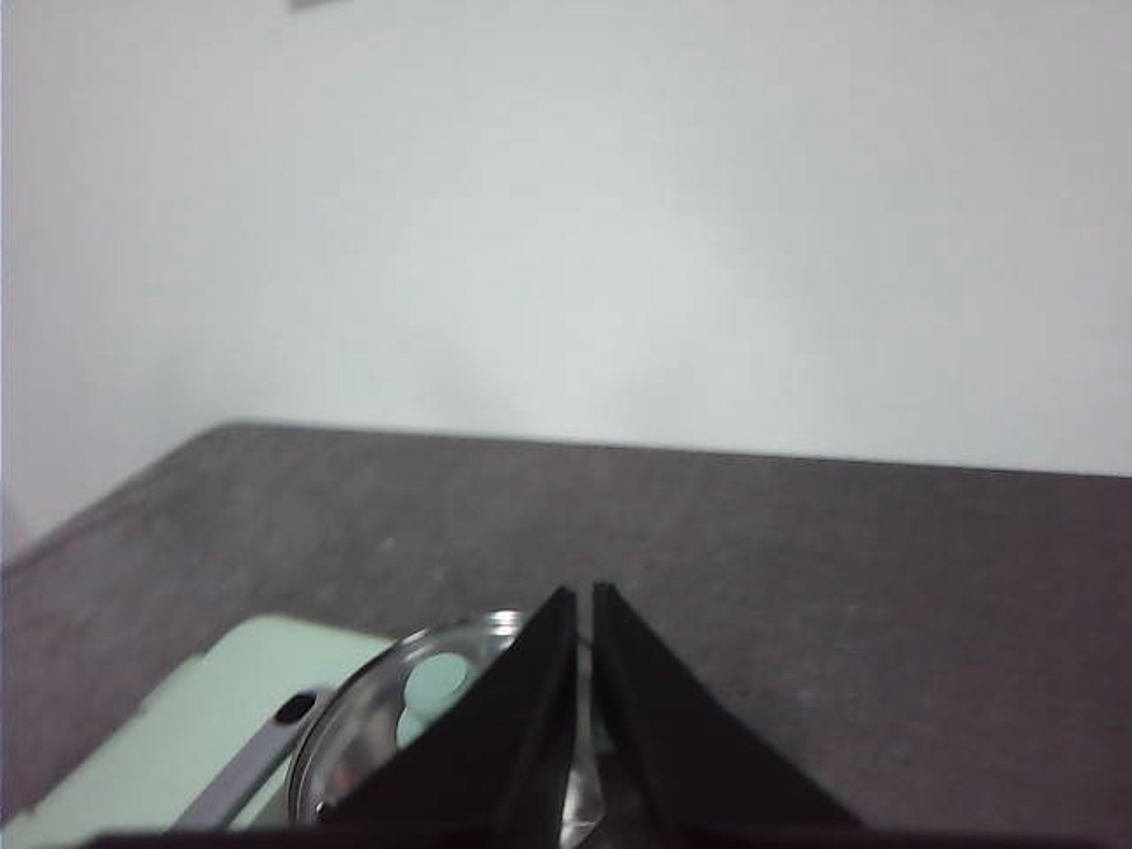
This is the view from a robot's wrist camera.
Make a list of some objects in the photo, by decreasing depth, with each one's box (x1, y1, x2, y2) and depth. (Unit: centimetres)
1. light green cutting board: [2, 616, 393, 849]; 47.6 cm
2. metal bowl: [287, 610, 603, 849]; 39.2 cm

